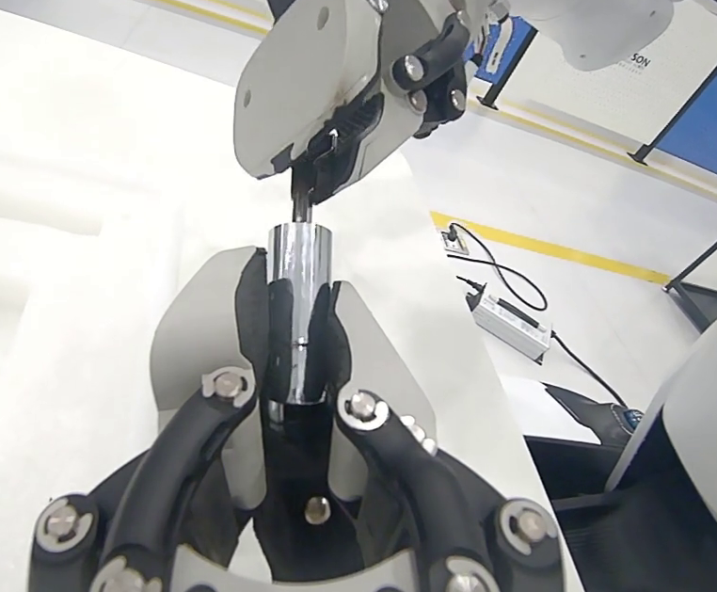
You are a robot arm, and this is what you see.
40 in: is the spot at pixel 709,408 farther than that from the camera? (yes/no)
no

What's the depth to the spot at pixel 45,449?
The camera is 6.7 in from the spot at pixel 45,449.

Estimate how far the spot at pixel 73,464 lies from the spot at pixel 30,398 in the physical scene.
Approximately 1.5 in.

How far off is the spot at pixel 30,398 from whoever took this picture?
The camera is 7.1 in from the spot at pixel 30,398.

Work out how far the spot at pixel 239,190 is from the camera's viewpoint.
Its depth is about 16.6 in.

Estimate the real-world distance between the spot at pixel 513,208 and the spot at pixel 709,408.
Straight line: 75.8 in.

